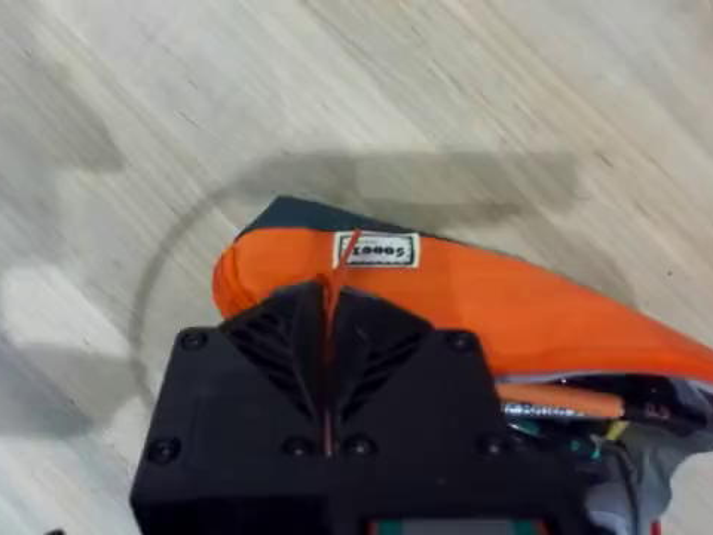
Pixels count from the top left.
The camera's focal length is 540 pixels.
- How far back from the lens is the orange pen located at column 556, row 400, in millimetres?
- Its depth is about 219 millimetres.
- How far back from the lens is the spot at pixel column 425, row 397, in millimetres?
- Its depth is about 140 millimetres.
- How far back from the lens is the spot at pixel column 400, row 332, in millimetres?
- Its depth is about 170 millimetres.
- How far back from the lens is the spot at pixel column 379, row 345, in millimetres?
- Its depth is about 167 millimetres.
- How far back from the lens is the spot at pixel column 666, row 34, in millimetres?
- Its depth is about 270 millimetres.
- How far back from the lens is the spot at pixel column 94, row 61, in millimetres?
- Its depth is about 261 millimetres.
